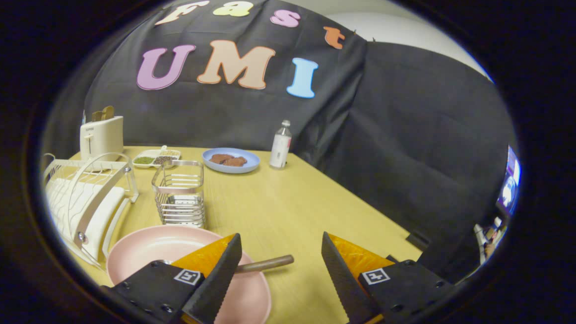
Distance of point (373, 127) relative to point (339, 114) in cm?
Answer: Around 27.6 centimeters
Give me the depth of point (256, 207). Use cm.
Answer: Around 33.6 centimeters
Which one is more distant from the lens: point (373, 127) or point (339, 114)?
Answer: Point (339, 114)
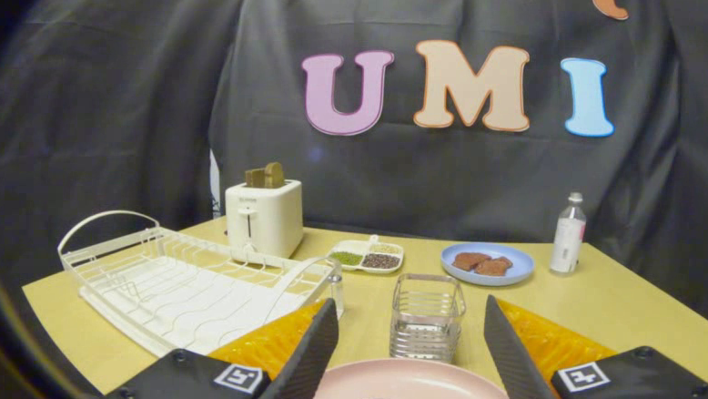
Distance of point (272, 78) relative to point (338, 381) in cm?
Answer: Around 100.5 centimeters
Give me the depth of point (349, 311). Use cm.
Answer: Around 44.0 centimeters
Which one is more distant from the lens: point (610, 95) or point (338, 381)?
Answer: Point (610, 95)
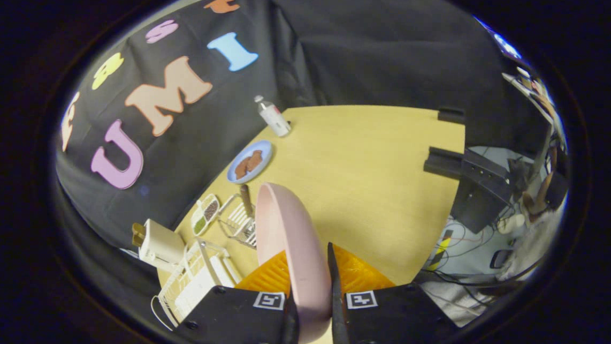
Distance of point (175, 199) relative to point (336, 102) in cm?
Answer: Around 119.0 centimeters
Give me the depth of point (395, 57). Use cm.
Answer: Around 54.8 centimeters
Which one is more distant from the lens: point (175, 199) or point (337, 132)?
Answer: Point (175, 199)
